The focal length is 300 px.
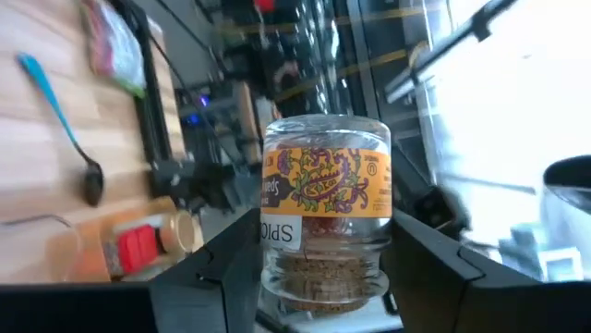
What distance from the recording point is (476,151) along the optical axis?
350.8cm

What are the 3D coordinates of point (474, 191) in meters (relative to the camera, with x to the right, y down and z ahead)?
(2.195, 0.267, 3.687)

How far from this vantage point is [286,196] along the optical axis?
8.6 centimetres

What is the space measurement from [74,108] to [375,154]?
47.2 cm

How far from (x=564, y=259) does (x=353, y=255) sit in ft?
9.848

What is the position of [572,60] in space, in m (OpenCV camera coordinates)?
(2.003, -0.793, 2.160)

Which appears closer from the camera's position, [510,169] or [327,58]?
[510,169]

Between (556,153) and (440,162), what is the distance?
194.9 centimetres

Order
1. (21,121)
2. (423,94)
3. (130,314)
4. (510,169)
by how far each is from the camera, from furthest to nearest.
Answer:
(423,94)
(510,169)
(21,121)
(130,314)

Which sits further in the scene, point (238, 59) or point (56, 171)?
point (238, 59)

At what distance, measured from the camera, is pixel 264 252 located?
0.090 metres

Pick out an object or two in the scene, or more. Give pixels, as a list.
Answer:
- clear glass spice jar (325, 217)

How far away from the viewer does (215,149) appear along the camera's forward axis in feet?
10.457

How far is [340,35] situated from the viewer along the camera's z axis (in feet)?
16.280

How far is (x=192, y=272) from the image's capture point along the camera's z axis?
61 mm

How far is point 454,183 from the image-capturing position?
158.48 inches

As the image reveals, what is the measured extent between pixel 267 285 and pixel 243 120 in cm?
190.3

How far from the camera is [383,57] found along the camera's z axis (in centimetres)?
490.2
